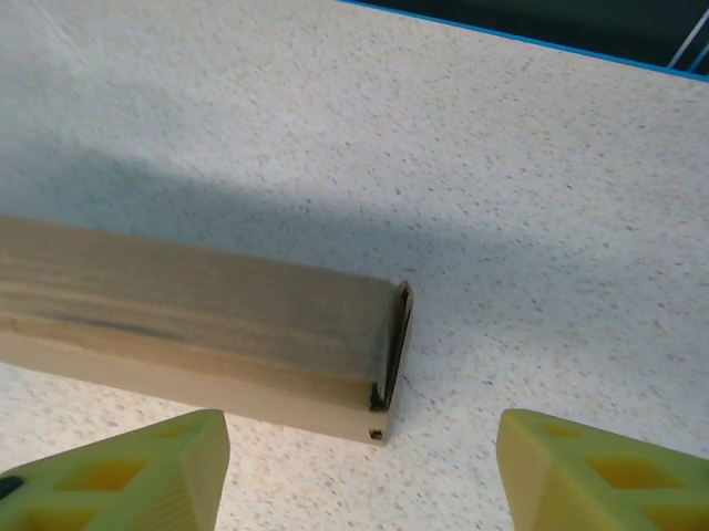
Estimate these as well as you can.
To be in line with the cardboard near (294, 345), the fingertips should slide 0.9 in left.
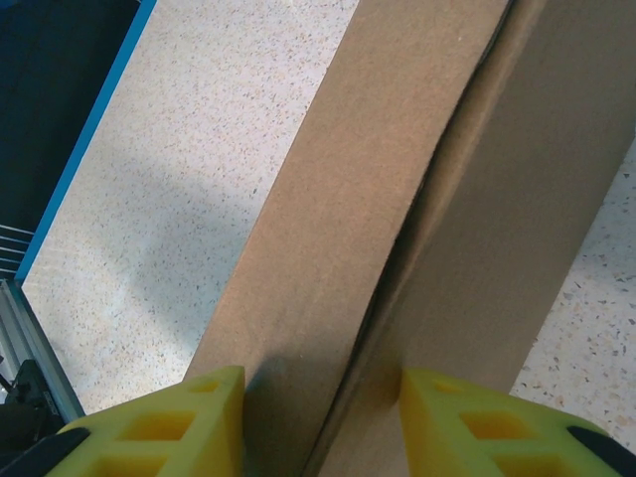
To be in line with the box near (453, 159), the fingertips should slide 1.0 in right.
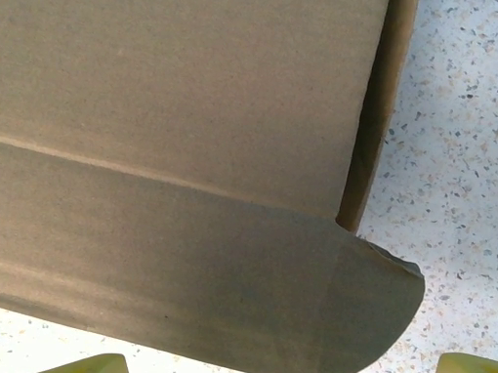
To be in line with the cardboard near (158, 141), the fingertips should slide 1.6 in left.
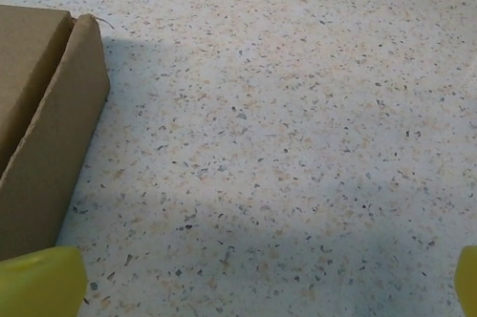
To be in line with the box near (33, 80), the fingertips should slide 3.6 in left.
